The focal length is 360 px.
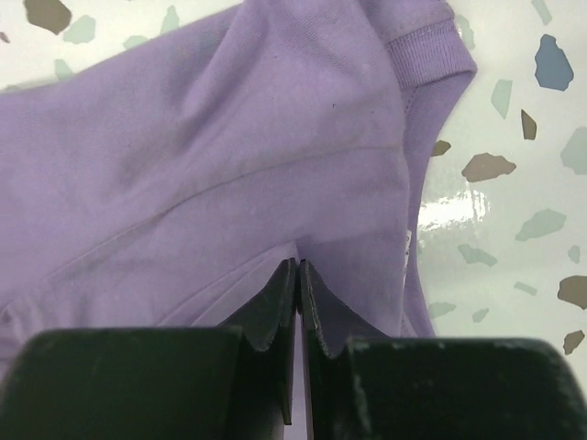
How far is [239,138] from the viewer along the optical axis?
0.476 feet

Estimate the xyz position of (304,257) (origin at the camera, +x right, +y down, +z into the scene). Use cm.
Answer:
(0.1, 1.4, 16.5)

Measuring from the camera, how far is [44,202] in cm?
17.0

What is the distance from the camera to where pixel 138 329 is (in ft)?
0.113

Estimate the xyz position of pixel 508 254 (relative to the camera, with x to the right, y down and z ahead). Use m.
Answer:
(0.093, 0.013, 0.160)

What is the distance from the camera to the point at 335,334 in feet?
0.249

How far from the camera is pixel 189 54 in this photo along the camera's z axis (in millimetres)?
139

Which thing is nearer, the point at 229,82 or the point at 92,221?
the point at 229,82

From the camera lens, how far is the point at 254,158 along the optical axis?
147 millimetres

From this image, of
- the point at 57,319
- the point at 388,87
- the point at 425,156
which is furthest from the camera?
the point at 57,319

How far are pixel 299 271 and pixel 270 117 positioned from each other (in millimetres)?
61

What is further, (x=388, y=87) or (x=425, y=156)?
(x=425, y=156)

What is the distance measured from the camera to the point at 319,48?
0.130 m

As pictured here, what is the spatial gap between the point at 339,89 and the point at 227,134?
4.8 centimetres

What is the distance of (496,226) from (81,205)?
0.191 m

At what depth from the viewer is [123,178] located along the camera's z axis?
0.160m

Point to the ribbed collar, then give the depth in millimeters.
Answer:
[426, 41], 129 millimeters

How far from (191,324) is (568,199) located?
0.180 meters
